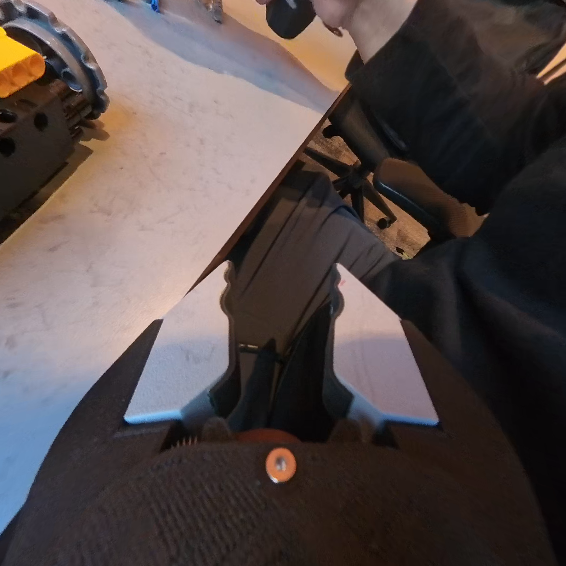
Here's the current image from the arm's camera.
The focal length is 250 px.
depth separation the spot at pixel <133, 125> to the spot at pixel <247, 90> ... 6.4 cm
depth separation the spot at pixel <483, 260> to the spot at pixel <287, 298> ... 6.0 cm
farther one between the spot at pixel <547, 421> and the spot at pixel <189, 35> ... the spot at pixel <189, 35>
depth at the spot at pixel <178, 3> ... 22.0 cm
